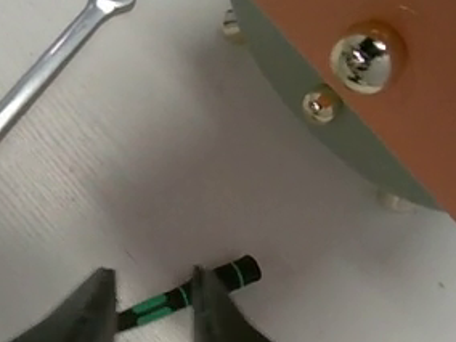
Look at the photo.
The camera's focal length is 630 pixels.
Q1. Set the gripper width for the metal knob: how wide is it (inches)?
A1. Around 0.8 inches.

Q2. Distance of the metal knob from the lens (inches)?
A2. Around 7.6 inches.

